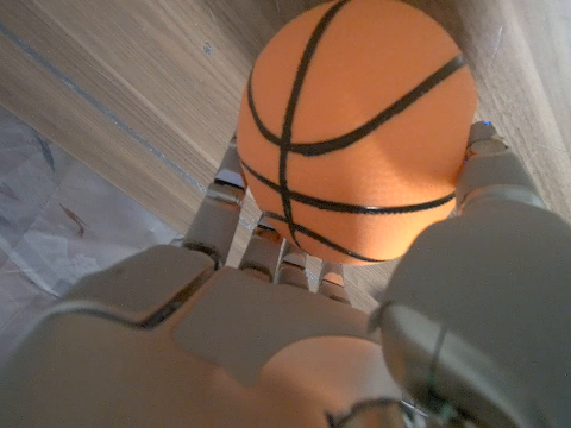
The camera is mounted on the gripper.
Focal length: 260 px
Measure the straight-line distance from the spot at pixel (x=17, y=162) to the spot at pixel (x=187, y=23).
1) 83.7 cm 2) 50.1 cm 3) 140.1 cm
2)
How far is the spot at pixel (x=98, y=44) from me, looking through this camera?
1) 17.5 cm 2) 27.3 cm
2)
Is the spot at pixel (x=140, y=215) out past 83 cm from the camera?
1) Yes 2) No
2)
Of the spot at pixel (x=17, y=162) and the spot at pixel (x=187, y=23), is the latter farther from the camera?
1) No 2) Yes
1)
